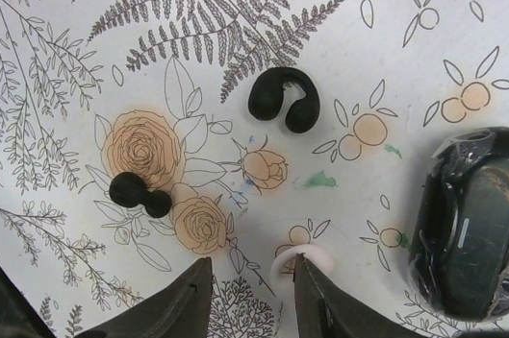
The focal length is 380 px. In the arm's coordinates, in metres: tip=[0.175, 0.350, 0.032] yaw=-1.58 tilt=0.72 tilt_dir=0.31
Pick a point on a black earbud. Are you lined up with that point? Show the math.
Black earbud: pixel (266, 103)
Going straight down, the gripper lands at: (264, 254)
Offset right in the image ≈ 0.004 m
Offset up in the image ≈ 0.063 m
Image right, in the arm's axes = (cos(yaw), sin(yaw)) = (cos(-1.58), sin(-1.58)) = (-0.009, -1.000)
Image up, in the arm's axes = (-sin(yaw), cos(yaw)) = (1.000, -0.009)
Move = offset right * image right + offset up * image up = 0.004 * (-0.009, -1.000) + 0.063 * (1.000, -0.009) = (0.063, -0.005) m
Target = tip + move = (0.175, 0.350) + (0.063, -0.005) = (0.238, 0.345) m
Distance to move = sqrt(0.063^2 + (-0.005)^2) = 0.063 m
Lined up (within 0.02 m)? 0.063 >= 0.02, so no
